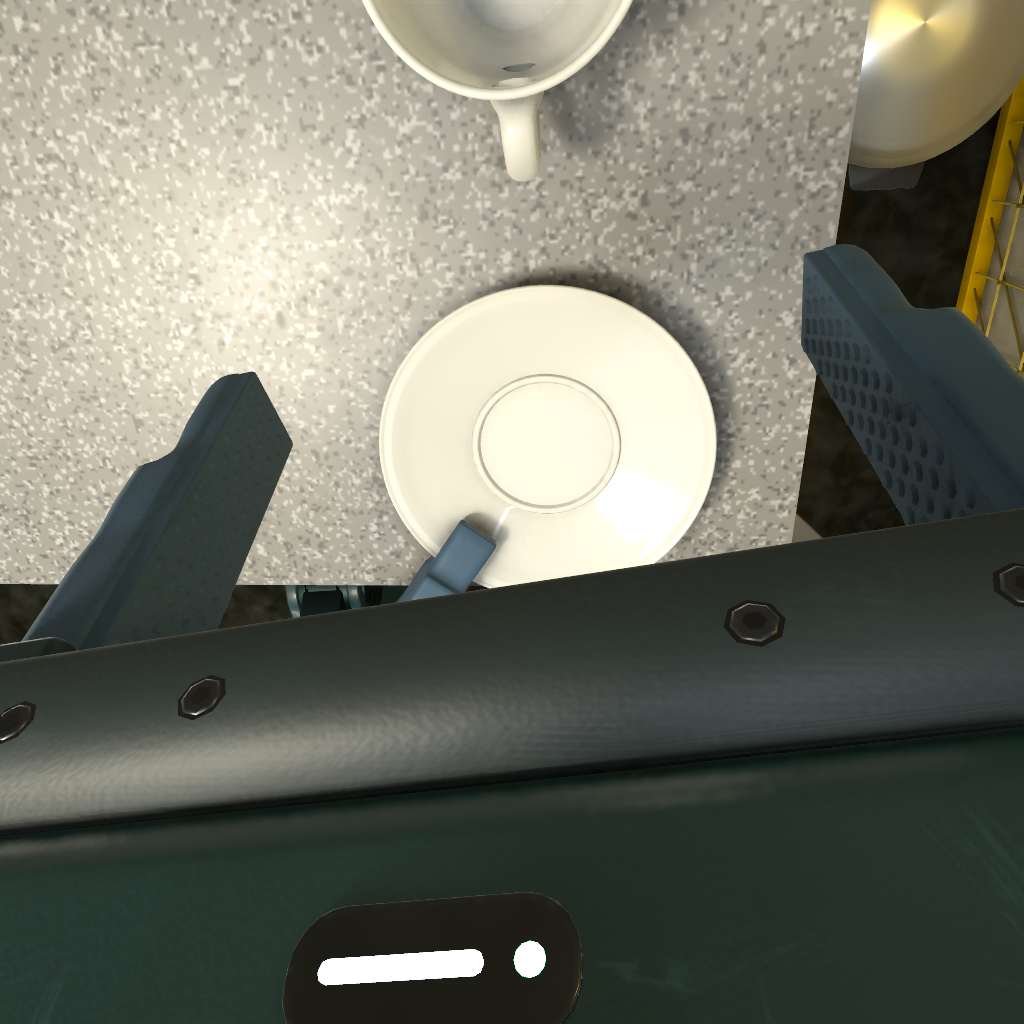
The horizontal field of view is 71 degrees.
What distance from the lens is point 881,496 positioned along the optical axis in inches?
51.56

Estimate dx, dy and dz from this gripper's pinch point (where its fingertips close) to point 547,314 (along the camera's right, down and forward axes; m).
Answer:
(0.012, -0.049, 0.146)

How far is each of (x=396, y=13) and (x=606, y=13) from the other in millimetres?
67

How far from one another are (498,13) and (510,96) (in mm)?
63

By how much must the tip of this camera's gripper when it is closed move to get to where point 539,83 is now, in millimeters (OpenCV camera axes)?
(6, -98, 69)

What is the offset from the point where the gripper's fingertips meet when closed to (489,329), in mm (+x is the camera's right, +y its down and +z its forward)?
(-12, -44, 152)

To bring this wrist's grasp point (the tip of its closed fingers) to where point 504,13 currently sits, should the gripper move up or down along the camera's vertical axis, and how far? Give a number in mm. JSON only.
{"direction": "up", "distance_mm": 146}

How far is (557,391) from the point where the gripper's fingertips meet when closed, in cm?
17.4

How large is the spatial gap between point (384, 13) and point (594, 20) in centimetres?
7.1

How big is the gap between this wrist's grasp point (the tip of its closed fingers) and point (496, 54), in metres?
0.167

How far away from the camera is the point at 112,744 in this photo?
6.6 centimetres

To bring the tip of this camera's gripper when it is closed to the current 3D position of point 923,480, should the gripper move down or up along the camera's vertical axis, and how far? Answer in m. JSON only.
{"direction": "down", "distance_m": 0.028}

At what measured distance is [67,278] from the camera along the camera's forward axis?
32.2cm

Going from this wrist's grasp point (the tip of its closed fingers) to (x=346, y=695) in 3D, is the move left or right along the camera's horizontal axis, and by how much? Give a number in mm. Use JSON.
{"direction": "left", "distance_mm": 17}

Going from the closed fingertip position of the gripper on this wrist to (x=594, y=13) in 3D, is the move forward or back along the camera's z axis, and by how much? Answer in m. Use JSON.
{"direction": "forward", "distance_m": 0.092}

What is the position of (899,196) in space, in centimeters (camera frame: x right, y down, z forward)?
(58.4, -47.5, 108.5)

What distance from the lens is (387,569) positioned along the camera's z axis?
379mm

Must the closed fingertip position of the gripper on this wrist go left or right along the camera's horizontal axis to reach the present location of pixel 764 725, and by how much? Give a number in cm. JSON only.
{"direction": "right", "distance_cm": 1.6}

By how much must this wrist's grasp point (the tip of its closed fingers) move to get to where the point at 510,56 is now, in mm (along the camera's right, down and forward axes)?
(-3, -129, 105)

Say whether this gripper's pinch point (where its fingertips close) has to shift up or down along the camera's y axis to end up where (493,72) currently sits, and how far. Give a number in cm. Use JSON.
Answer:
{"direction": "up", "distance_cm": 12.1}
